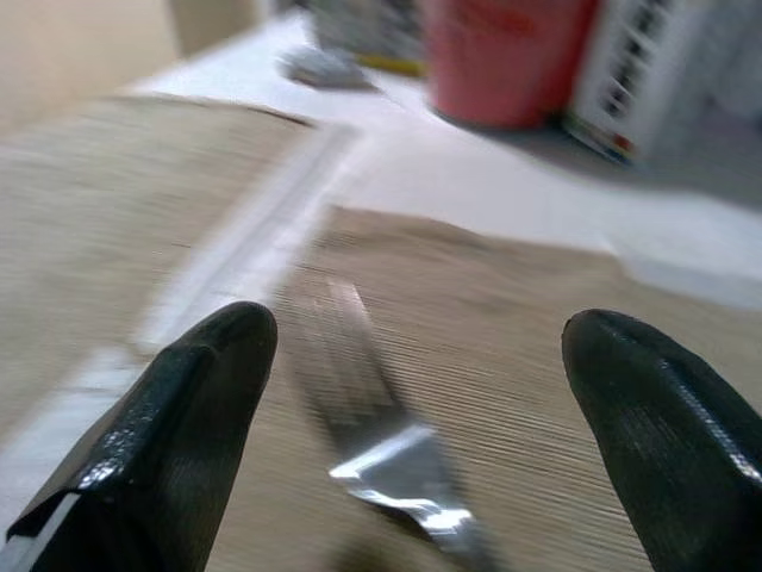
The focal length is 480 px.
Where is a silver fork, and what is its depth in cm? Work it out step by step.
Pixel: (393, 464)
Edges: (330, 474), (423, 421)
Size in pixels = √((423 - 330)² + (474 - 421)²) = 107 px
Real size ≈ 2.8 cm
Distance = focal length × real size / size in pixels = 480 × 2.8 / 107 = 12.6 cm
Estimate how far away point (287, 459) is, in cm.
12.3
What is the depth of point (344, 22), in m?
0.364
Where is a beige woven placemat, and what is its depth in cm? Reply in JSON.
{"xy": [469, 309], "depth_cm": 16.4}
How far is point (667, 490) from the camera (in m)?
0.068
